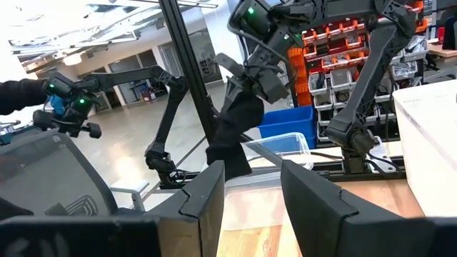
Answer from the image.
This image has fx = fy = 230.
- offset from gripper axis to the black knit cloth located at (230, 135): 10 millimeters left and 122 millimeters down
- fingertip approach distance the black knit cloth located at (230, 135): 343 millimeters
